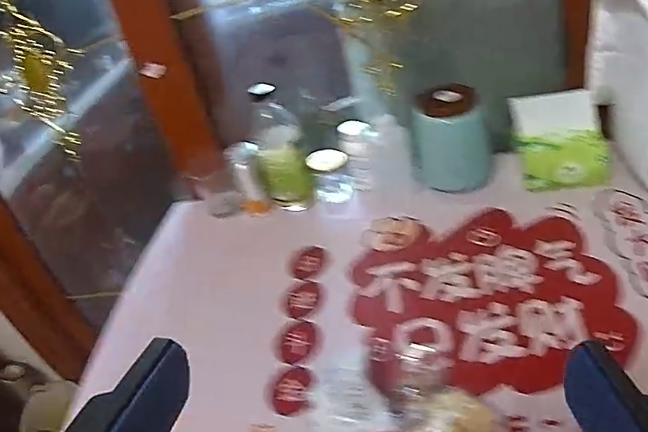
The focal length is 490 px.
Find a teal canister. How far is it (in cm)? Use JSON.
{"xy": [450, 131], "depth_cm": 64.4}
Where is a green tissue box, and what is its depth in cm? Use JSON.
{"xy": [560, 142], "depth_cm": 64.3}
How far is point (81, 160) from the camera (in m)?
0.85
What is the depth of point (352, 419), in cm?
40.0
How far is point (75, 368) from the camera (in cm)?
121.9
